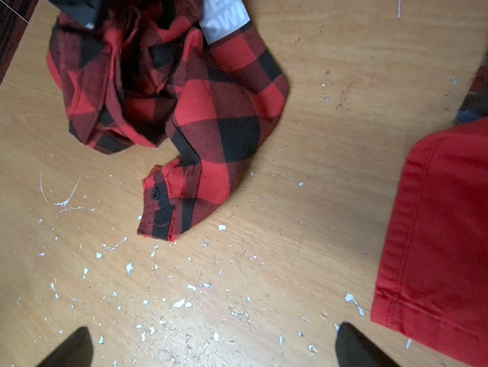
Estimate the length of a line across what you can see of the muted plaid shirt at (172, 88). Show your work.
Real span ≈ 21.4 cm
Opposite edges: (89, 145), (256, 32)
Span in the image = sqrt((256 - 89)^2 + (145 - 32)^2) = 202 px
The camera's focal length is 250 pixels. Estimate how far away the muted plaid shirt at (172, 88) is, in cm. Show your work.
Distance = focal length * real span / span in the image = 250 * 21.4 / 202 = 26.5 cm
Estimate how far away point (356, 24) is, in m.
0.234
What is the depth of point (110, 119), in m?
0.250
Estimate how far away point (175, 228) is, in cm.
25.5
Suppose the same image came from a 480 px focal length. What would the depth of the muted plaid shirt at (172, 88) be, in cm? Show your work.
Distance = focal length * real span / span in the image = 480 * 21.4 / 202 = 50.9 cm
